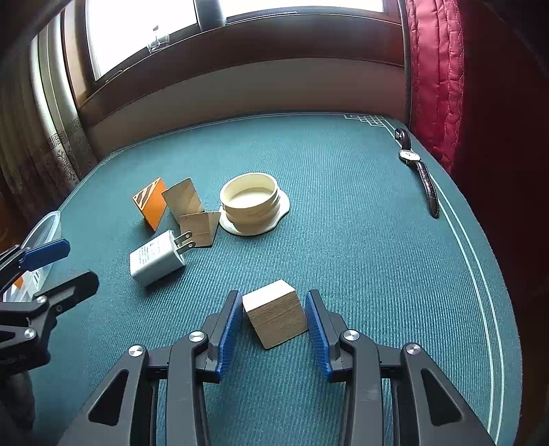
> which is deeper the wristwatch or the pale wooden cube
The wristwatch
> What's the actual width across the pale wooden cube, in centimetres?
2.9 cm
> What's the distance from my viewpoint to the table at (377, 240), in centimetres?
14.7 cm
